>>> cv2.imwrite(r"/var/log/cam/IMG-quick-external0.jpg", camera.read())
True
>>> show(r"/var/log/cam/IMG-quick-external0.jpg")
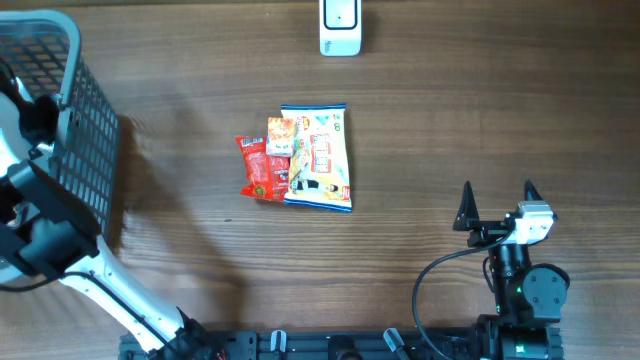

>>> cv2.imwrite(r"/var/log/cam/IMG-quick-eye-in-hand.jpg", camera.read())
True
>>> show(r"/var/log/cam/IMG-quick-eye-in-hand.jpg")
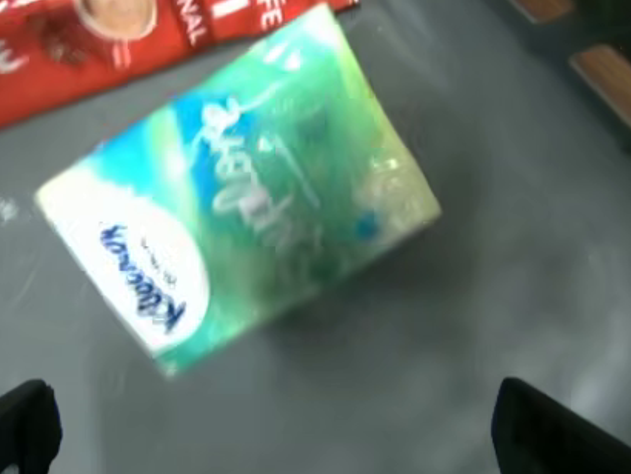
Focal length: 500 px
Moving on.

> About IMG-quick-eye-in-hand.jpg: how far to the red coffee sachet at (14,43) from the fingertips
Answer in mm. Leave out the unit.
94
